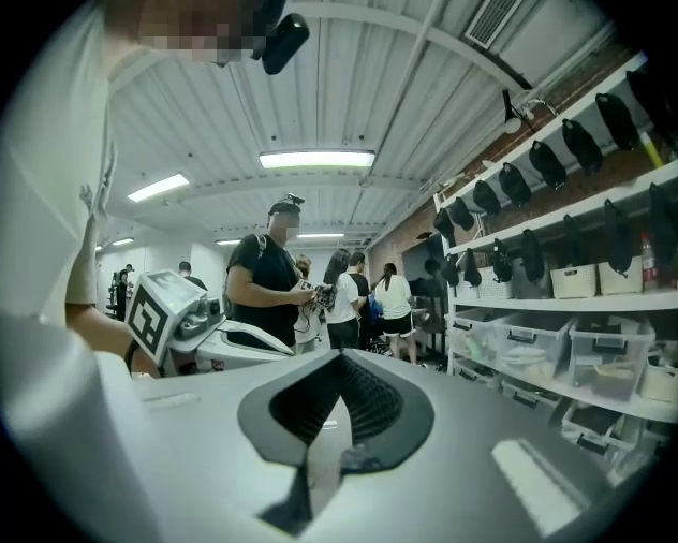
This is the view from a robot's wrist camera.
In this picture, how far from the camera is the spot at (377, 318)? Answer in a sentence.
The spot at (377, 318) sits 8.0ft from the camera.
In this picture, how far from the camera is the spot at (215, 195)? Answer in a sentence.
The spot at (215, 195) sits 7.0ft from the camera.
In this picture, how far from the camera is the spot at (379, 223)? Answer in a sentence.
The spot at (379, 223) sits 14.1ft from the camera.
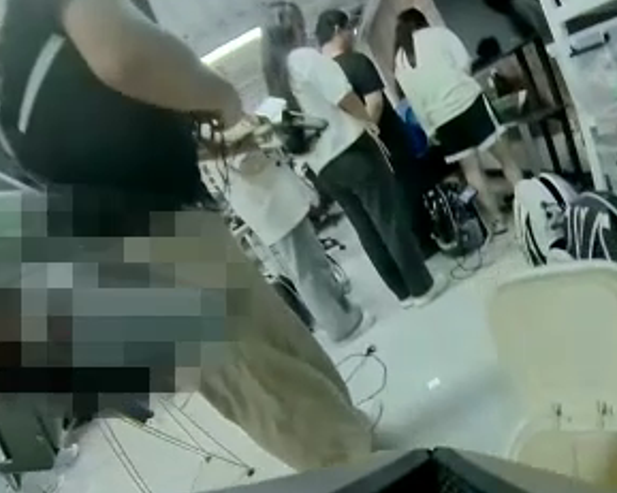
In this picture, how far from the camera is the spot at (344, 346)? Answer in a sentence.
The spot at (344, 346) sits 5.6ft from the camera.
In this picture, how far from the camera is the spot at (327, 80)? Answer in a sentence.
The spot at (327, 80) sits 4.3ft from the camera.
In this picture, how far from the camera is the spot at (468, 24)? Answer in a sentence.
The spot at (468, 24) sits 5.7ft from the camera.
